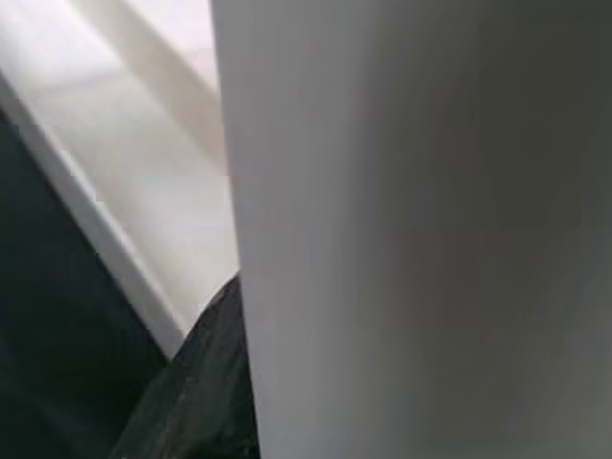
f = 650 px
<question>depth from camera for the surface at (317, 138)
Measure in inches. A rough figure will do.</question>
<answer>The surface at (317, 138) sits 2 inches from the camera.</answer>
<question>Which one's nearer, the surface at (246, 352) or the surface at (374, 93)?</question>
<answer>The nearer to the camera, of the surface at (246, 352) and the surface at (374, 93), is the surface at (374, 93).</answer>
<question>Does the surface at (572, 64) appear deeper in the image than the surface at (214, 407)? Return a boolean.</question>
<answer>false</answer>
